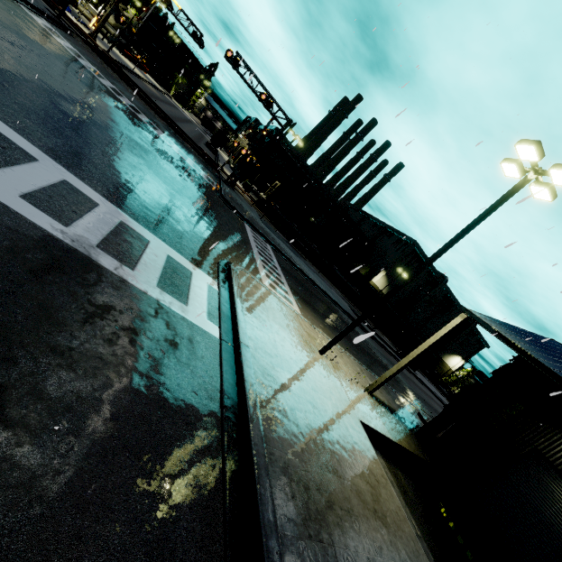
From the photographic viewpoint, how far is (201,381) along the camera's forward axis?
17.5 feet

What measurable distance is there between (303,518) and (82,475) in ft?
10.7

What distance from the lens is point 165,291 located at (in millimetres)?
6592

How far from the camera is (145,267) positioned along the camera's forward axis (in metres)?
6.70

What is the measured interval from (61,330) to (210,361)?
2.75m

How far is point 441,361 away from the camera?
73.0 m

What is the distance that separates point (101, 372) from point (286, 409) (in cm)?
388

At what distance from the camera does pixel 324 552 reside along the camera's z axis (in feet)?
14.0

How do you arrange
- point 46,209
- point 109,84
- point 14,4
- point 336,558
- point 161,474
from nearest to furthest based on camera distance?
point 161,474
point 336,558
point 46,209
point 14,4
point 109,84

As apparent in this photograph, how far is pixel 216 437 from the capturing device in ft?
15.2

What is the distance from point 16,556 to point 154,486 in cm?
130

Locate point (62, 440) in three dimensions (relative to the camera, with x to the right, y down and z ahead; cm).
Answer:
(-228, 166, 302)

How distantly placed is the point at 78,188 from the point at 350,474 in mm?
9211

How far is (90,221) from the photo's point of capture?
633cm

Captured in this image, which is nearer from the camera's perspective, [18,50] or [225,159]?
[18,50]

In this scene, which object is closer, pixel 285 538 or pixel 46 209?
pixel 285 538

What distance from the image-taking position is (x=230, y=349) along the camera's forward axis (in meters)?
6.80

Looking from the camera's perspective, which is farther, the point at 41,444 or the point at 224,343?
the point at 224,343

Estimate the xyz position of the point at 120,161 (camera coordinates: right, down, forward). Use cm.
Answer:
(-589, -440, 1063)

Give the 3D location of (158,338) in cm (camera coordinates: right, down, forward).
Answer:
(-224, 105, 527)

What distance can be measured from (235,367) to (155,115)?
28.8 m

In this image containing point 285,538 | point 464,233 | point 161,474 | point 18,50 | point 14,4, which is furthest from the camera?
point 14,4

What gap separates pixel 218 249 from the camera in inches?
476
